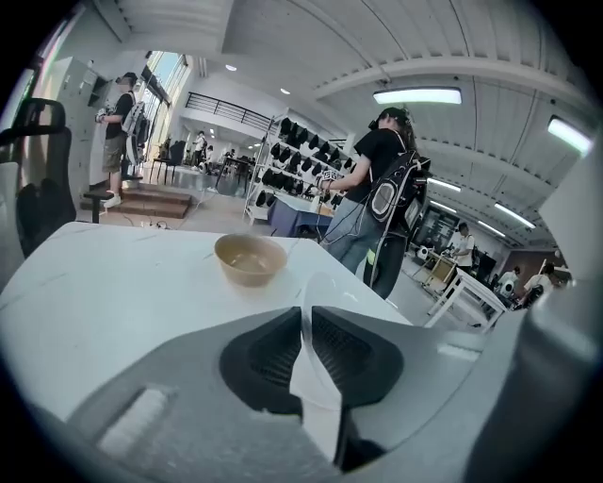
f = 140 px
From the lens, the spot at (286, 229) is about 1.55 m away.
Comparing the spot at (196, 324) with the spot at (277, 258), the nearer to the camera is the spot at (196, 324).
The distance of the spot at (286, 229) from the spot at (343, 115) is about 3.19 m.
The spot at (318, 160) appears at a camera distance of 2.42 m.
